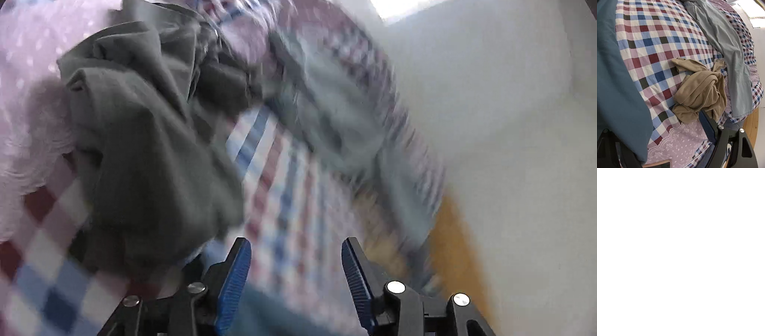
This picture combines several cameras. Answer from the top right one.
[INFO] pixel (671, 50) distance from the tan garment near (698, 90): 13.7 centimeters
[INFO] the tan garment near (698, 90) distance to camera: 20.2 centimeters
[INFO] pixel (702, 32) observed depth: 36.4 centimeters
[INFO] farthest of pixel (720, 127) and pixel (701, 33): pixel (701, 33)
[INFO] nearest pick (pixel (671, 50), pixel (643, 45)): pixel (643, 45)
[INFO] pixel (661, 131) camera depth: 17.0 centimeters
